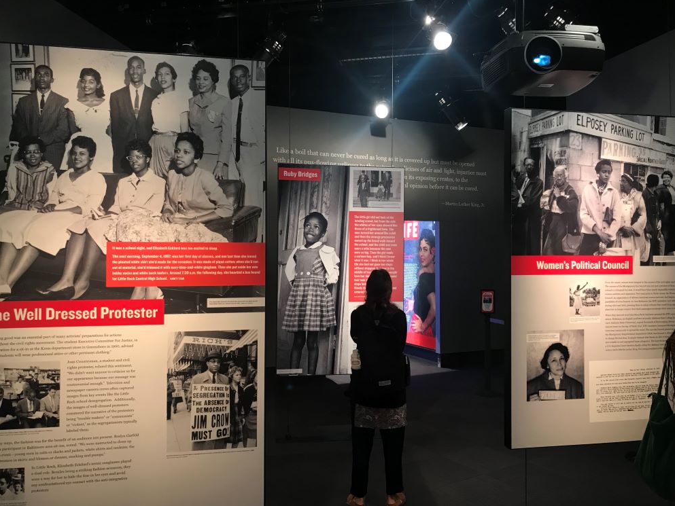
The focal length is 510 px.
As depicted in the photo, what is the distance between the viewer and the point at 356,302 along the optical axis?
434cm

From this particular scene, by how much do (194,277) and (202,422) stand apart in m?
0.67

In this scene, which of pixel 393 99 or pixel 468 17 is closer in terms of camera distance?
pixel 468 17

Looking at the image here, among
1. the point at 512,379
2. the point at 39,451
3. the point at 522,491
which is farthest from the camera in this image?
the point at 522,491

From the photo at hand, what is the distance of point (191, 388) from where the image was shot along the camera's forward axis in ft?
7.70

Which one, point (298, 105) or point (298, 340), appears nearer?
point (298, 340)

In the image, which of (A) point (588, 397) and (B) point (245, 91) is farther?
(A) point (588, 397)

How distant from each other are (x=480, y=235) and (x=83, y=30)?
569 centimetres

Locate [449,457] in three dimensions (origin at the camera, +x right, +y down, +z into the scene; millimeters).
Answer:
(910, 1661, 4117)

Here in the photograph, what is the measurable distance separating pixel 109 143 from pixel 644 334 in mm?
3154

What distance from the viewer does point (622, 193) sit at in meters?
3.05

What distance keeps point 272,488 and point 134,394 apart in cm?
167

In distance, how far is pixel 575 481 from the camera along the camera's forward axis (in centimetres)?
369

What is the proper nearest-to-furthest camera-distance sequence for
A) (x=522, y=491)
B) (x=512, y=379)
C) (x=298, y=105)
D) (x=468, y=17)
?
(x=512, y=379)
(x=522, y=491)
(x=468, y=17)
(x=298, y=105)

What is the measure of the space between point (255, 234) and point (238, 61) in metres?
0.82

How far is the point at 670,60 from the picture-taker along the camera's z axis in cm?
380

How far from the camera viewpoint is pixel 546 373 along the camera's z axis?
296cm

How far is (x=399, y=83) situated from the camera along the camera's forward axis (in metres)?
6.56

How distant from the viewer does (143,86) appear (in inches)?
90.6

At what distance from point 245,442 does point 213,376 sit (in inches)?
13.8

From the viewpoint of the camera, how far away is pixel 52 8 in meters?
3.72

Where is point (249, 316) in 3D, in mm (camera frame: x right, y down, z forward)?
(-420, 303, 2409)

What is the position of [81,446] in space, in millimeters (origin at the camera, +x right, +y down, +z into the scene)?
(-1130, 856, 2245)
